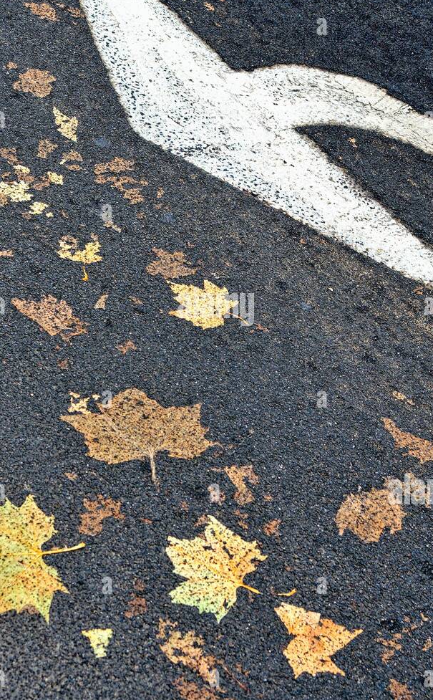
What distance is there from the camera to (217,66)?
364 centimetres

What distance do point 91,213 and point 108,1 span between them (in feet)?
4.78

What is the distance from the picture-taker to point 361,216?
321 centimetres

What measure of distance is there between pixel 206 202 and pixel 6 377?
1.12 m

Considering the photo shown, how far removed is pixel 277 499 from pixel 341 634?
1.33 ft

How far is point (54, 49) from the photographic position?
3.41m

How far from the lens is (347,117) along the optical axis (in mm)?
3615

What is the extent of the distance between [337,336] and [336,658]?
1125mm

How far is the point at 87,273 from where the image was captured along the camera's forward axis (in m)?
2.69

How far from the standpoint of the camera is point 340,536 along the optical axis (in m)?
2.25

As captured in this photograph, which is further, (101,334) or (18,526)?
(101,334)

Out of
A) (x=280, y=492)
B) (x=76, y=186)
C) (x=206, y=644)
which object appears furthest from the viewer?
(x=76, y=186)

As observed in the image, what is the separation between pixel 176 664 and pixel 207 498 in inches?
18.6

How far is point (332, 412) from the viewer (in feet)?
8.35

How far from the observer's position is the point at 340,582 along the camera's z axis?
2147mm

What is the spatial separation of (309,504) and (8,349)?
1.01 meters

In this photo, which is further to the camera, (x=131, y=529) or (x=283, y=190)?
(x=283, y=190)

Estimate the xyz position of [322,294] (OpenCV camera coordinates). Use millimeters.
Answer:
(383, -200, 2881)

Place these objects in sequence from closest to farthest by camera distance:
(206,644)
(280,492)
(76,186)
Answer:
(206,644), (280,492), (76,186)

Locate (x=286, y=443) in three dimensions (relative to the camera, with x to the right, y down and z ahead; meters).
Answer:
(0.21, 0.28, 2.42)

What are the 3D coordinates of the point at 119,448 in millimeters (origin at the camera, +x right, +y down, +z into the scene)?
(-274, 280, 2261)

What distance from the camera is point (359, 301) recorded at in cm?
290

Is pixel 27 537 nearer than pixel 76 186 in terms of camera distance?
Yes
